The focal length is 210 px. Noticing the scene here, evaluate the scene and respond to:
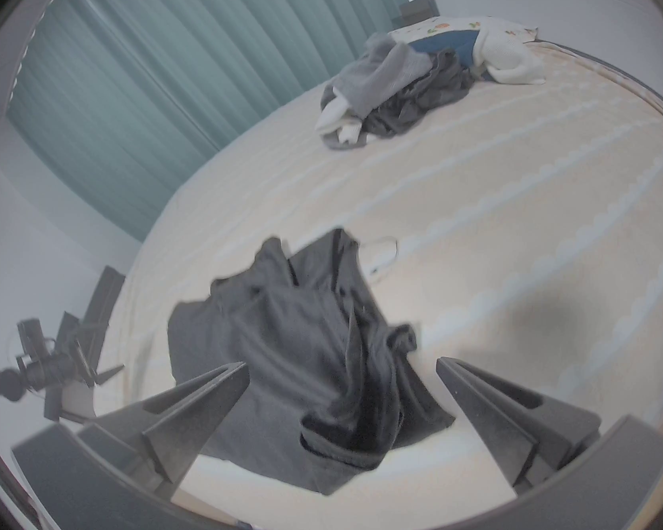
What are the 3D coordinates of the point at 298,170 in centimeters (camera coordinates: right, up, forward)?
(-6.2, 17.3, 35.7)

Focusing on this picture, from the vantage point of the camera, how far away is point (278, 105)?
1.190 m

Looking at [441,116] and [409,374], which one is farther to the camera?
[441,116]

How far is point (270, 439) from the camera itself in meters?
0.132

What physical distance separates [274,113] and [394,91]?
984 mm

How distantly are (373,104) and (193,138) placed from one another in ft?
5.542

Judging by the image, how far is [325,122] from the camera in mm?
291

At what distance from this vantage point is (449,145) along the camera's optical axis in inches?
8.41

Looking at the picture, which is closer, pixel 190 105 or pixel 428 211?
pixel 428 211

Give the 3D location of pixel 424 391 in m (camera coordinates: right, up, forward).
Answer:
(0.058, -0.080, 0.111)

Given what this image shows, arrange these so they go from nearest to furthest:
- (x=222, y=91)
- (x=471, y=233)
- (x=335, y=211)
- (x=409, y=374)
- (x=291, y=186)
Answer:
1. (x=409, y=374)
2. (x=471, y=233)
3. (x=335, y=211)
4. (x=291, y=186)
5. (x=222, y=91)

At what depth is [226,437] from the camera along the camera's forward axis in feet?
0.497

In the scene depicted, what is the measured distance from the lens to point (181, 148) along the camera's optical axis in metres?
1.283

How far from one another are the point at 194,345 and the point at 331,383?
207 mm

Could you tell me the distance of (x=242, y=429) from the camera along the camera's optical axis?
147 millimetres

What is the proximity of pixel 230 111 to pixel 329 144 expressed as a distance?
1405 mm

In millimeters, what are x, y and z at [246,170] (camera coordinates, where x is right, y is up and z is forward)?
(-243, 266, 530)

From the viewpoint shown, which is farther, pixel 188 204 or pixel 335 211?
pixel 188 204

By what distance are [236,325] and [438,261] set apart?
7.98 inches

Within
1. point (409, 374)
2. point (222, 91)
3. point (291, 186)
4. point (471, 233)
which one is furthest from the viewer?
point (222, 91)

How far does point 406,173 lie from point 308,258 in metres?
0.151

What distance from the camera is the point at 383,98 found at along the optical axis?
0.757ft

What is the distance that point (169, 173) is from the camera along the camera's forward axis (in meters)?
1.418
